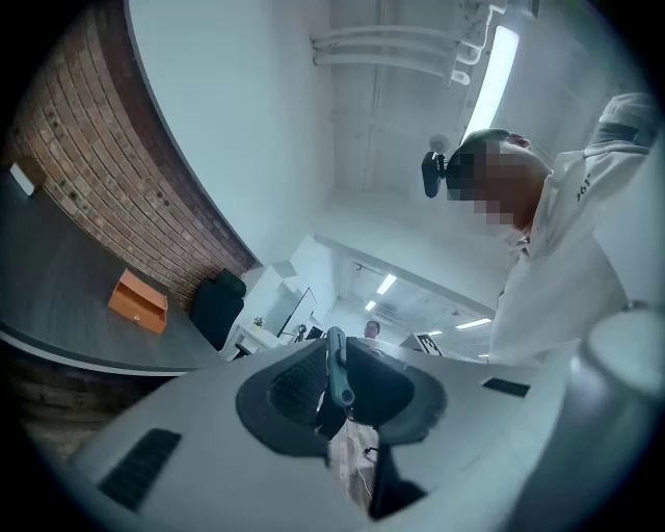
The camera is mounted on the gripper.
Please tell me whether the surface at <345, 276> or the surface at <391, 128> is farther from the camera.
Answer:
the surface at <345, 276>
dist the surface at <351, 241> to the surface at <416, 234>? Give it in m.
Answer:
0.88 m
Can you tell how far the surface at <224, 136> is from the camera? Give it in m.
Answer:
0.68 m
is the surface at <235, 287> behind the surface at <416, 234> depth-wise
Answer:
no
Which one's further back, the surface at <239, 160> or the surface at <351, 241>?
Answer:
the surface at <351, 241>
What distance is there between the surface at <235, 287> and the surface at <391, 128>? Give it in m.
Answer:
2.26 m
